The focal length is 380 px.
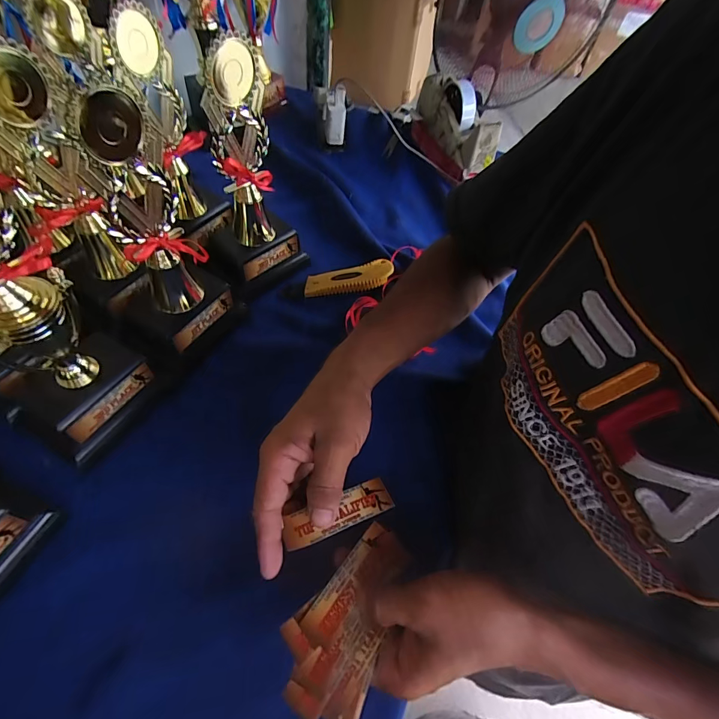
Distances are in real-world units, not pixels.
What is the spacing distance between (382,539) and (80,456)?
28.0cm

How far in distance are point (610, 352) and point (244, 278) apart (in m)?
0.386

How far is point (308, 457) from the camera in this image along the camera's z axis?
10.68 inches

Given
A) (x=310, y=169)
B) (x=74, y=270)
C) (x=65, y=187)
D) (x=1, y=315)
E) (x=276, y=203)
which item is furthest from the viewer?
(x=310, y=169)

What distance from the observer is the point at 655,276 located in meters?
0.367

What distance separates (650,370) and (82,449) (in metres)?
0.433

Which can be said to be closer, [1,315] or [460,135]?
[1,315]

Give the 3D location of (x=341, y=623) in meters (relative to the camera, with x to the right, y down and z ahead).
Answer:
(-0.013, 0.181, 0.261)

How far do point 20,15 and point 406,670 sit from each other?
2.264ft

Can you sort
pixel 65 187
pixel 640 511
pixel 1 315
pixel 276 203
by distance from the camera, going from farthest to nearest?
pixel 276 203 → pixel 65 187 → pixel 1 315 → pixel 640 511

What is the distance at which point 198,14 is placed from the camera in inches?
21.14

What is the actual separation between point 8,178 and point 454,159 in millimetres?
597

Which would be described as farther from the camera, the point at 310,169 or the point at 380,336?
the point at 310,169

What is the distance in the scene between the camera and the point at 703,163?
0.310 metres

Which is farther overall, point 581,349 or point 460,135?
point 460,135

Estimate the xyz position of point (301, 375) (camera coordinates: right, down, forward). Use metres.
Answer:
(-0.064, 0.018, 0.414)

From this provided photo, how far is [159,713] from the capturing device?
27.3 centimetres

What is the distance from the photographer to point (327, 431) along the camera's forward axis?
264 millimetres

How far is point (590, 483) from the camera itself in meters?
0.248

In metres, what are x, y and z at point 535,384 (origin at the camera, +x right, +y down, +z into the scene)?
(0.119, 0.017, 0.260)

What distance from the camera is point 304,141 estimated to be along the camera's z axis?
685 mm

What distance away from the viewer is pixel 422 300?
35.8 centimetres

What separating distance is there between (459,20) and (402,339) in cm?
261.3
